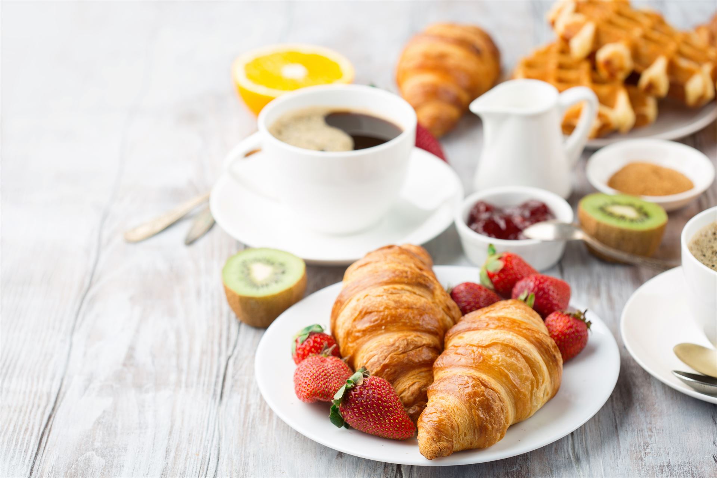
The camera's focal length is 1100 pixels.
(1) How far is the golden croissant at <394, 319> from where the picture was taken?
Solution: 0.613 m.
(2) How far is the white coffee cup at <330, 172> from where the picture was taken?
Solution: 0.718 m.
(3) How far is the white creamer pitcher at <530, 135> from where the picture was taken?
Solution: 0.789 m.
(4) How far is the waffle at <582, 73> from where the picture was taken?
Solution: 0.891 m.
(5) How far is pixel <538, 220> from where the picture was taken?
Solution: 0.745 m.
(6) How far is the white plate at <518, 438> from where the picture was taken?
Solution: 0.581 m.
